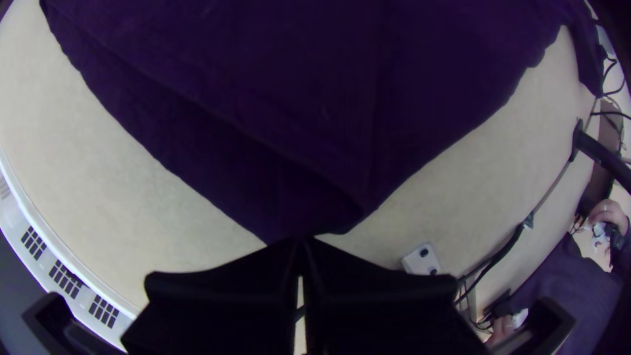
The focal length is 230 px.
Could you tell me how far apart pixel (272, 215) and pixel (187, 117) really are?
2.9 inches
Could you estimate how far pixel (482, 128) is from the camera?
4.4 inches
please estimate depth for pixel (311, 198)
5.0 inches
What depth would a depth sensor at the camera report for pixel (272, 215)?
5.2 inches
Would pixel (419, 128) be more than 3 inches from the camera in this shot? Write 1 for yes and 0 for no.
1
Pixel (187, 117) closer than pixel (417, 177)? Write 1 for yes and 0 for no.
1
